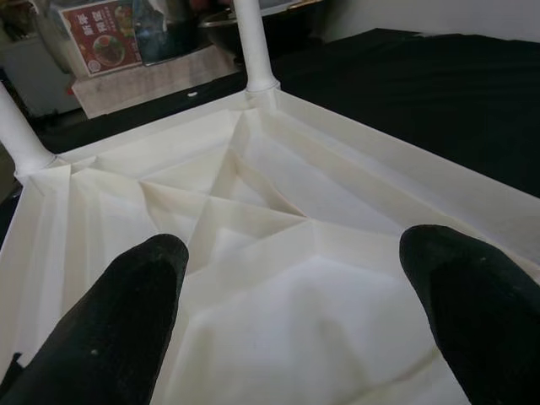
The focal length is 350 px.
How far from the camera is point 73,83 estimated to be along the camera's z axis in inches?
40.53

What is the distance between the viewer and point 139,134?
0.463 metres

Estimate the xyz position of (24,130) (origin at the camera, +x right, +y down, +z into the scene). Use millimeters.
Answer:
(-297, -84, 401)

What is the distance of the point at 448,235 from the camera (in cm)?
8.7

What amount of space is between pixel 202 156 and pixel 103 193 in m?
0.117

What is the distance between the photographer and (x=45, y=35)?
3.585ft

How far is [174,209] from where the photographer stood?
31.6cm

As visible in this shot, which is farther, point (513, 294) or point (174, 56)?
point (174, 56)

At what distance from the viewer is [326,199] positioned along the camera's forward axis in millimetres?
303

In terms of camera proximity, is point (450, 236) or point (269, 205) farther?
point (269, 205)

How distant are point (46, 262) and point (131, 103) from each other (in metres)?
0.960

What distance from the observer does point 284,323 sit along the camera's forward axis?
0.686ft

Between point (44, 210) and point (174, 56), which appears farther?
point (174, 56)

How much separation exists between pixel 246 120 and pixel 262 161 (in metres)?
0.096

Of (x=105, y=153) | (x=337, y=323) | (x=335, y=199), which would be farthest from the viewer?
(x=105, y=153)

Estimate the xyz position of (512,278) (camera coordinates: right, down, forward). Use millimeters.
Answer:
(46, 15, 67)

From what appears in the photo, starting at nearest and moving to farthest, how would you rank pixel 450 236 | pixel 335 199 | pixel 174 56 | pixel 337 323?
pixel 450 236 → pixel 337 323 → pixel 335 199 → pixel 174 56

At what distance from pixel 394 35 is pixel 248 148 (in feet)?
1.849

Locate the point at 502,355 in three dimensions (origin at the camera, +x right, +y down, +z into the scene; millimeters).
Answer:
(42, 29, 63)

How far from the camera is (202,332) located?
213 millimetres

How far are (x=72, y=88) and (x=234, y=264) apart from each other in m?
1.054

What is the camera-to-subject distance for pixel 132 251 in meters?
0.084

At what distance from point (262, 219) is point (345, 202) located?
0.077 meters
